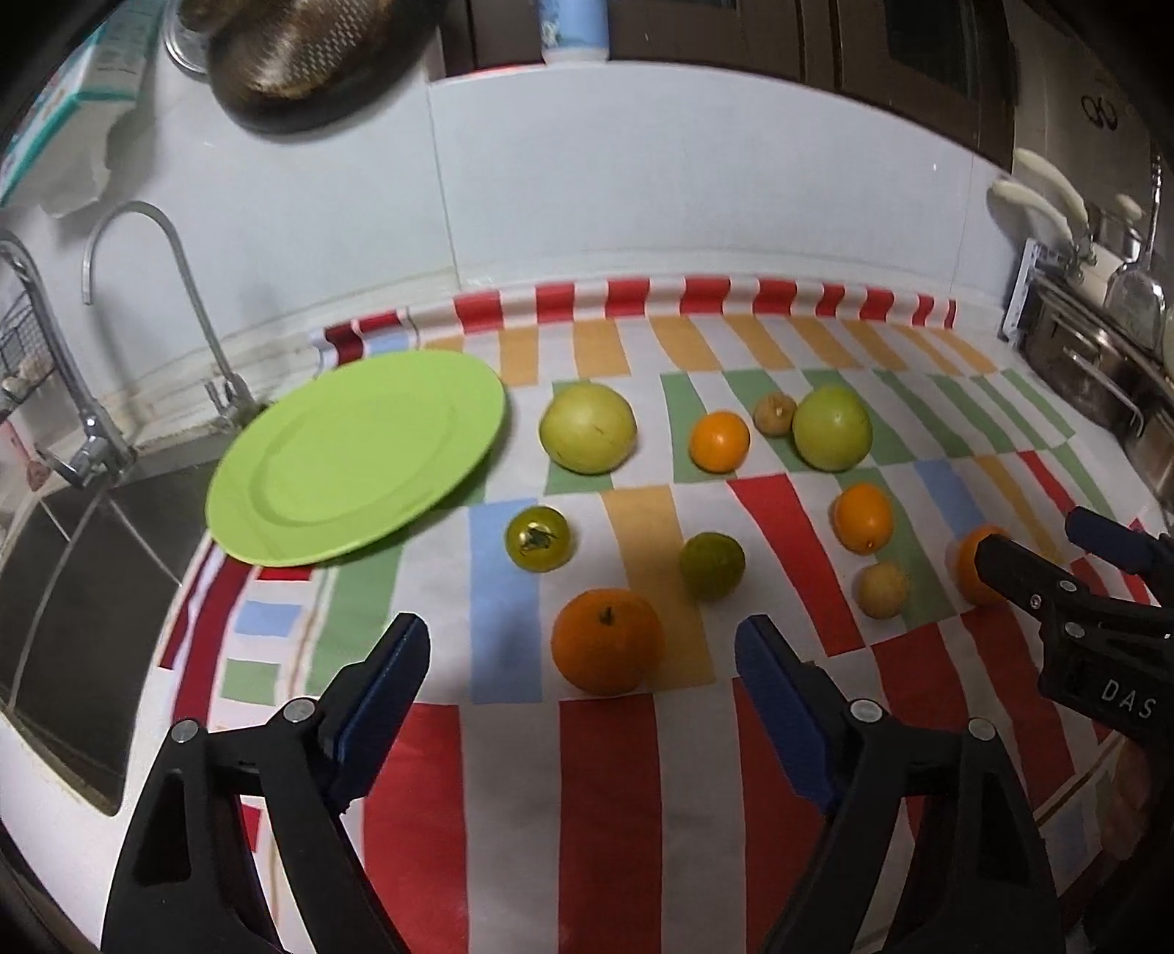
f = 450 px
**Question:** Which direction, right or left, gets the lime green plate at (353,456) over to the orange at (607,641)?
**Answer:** right

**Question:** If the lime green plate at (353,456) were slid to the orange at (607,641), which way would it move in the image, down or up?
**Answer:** down

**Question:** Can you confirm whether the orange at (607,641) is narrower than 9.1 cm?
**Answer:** yes

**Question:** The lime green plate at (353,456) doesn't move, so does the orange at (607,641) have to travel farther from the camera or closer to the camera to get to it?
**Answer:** farther

